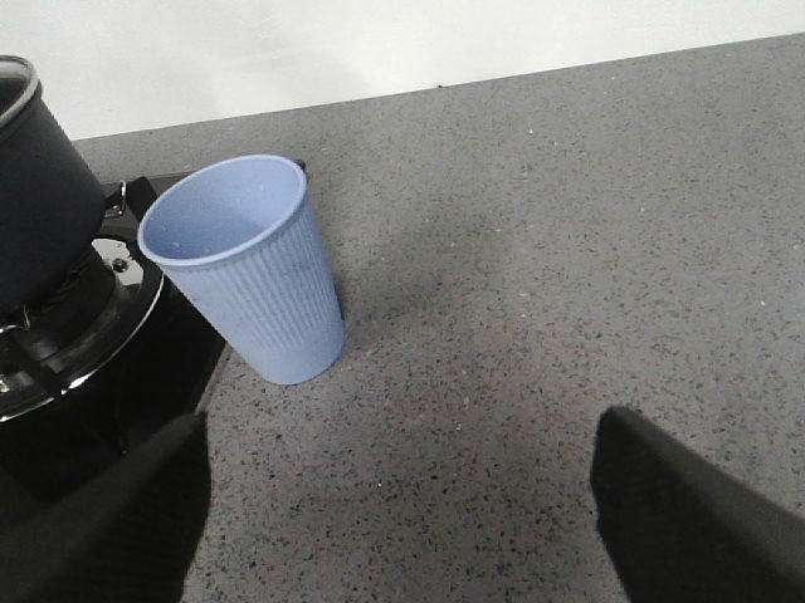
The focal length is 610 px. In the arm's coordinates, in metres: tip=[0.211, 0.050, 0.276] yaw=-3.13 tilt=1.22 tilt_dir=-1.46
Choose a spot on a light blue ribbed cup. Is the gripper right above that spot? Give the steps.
Light blue ribbed cup: pixel (230, 233)
Going straight down, the gripper lands: below the image
Error right in the image ≈ -0.117 m
Error up in the image ≈ 0.207 m
Image right, in the arm's axes = (cos(yaw), sin(yaw)) = (cos(-3.13), sin(-3.13)) = (-1.000, -0.012)
Image up, in the arm's axes = (-sin(yaw), cos(yaw)) = (0.012, -1.000)
Move = error right · image right + error up · image up = -0.117 · (-1.000, -0.012) + 0.207 · (0.012, -1.000) = (0.119, -0.206) m
Target = tip + move = (0.211, 0.050) + (0.119, -0.206) = (0.330, -0.156) m
Length of the move = √(0.119² + (-0.206)²) = 0.238 m
Lined up (within 0.02 m)? 0.238 ≥ 0.02, so no
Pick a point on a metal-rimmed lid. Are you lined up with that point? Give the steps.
Metal-rimmed lid: pixel (18, 74)
Going straight down, the gripper lands: below the image
Error right in the image ≈ -0.219 m
Error up in the image ≈ 0.283 m
Image right, in the arm's axes = (cos(yaw), sin(yaw)) = (cos(-3.13), sin(-3.13)) = (-1.000, -0.012)
Image up, in the arm's axes = (-sin(yaw), cos(yaw)) = (0.012, -1.000)
Move = error right · image right + error up · image up = -0.219 · (-1.000, -0.012) + 0.283 · (0.012, -1.000) = (0.222, -0.280) m
Target = tip + move = (0.211, 0.050) + (0.222, -0.280) = (0.433, -0.230) m
Length of the move = √(0.222² + (-0.280)²) = 0.357 m
Lined up (within 0.02 m)? 0.357 ≥ 0.02, so no
